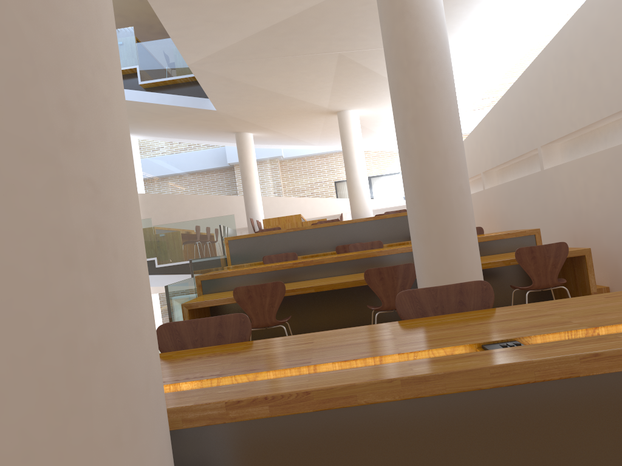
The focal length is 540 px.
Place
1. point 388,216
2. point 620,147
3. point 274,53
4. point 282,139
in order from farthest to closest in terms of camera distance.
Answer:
1. point 282,139
2. point 388,216
3. point 274,53
4. point 620,147

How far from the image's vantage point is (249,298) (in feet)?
12.9

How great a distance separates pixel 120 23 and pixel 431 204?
41.1 feet

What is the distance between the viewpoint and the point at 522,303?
484 centimetres

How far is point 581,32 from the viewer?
4719 mm

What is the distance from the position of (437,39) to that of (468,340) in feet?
8.30

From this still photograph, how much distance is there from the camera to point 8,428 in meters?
0.76

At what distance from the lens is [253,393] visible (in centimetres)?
122

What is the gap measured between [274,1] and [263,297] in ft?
10.3

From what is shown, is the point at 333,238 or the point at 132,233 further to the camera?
the point at 333,238

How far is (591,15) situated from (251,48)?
12.6ft

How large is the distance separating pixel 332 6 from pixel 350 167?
16.6 ft

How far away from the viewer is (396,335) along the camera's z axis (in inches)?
65.8

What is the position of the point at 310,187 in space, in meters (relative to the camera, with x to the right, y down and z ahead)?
(-0.03, -1.27, 15.06)

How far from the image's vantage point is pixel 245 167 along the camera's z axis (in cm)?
1300

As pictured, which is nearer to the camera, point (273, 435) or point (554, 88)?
point (273, 435)

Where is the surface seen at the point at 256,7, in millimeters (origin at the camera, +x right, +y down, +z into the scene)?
(-555, -2304, 5499)

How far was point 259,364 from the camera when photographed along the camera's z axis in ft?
4.99

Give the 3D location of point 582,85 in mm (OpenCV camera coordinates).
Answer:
(2435, -1328, 4835)

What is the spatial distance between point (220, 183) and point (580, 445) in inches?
568

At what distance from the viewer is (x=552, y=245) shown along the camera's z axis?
3.92m

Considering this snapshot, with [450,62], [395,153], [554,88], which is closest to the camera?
[450,62]

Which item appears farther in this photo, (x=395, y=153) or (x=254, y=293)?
(x=395, y=153)
